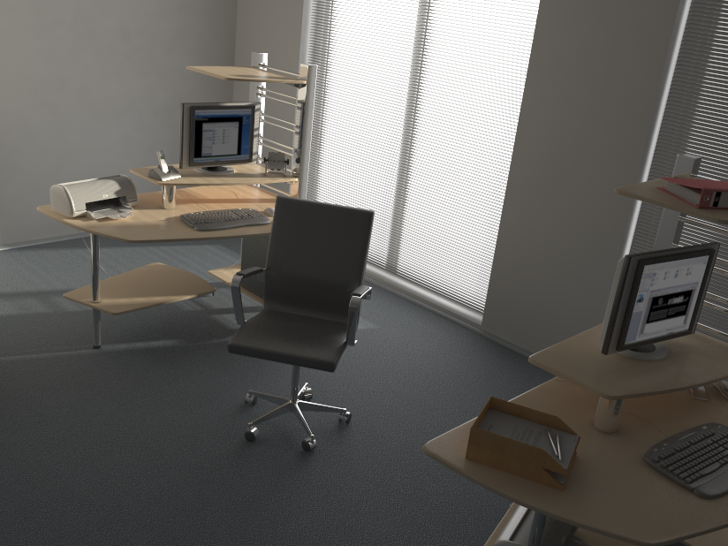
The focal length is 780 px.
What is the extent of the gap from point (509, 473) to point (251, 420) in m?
1.77

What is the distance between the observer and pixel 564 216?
452cm

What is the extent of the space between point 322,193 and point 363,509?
324 cm

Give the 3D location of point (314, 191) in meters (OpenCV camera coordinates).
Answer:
(-0.38, -0.64, 6.14)

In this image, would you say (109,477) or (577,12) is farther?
(577,12)

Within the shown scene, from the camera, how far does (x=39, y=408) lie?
374cm

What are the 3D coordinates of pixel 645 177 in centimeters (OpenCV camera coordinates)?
(152, -52, 424)

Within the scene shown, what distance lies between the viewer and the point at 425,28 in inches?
200

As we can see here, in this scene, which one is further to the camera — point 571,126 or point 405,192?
point 405,192

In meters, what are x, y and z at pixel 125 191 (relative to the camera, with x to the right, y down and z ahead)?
(-1.32, -0.45, 4.35)

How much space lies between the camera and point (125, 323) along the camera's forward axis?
468cm

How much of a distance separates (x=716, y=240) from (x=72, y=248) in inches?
169

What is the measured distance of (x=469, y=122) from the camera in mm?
5108

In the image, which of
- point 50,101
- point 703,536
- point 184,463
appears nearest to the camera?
point 703,536

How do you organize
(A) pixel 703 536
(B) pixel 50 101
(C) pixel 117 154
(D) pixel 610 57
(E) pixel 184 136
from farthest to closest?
(C) pixel 117 154
(B) pixel 50 101
(E) pixel 184 136
(D) pixel 610 57
(A) pixel 703 536

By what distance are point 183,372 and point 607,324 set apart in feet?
7.75

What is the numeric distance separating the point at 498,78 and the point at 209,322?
7.70 ft

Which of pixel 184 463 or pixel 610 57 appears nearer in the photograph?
pixel 184 463

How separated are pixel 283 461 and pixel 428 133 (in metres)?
2.68

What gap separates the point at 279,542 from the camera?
3056 mm

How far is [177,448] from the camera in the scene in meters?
3.57

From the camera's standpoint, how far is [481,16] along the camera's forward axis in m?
4.90

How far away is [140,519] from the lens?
3.10m
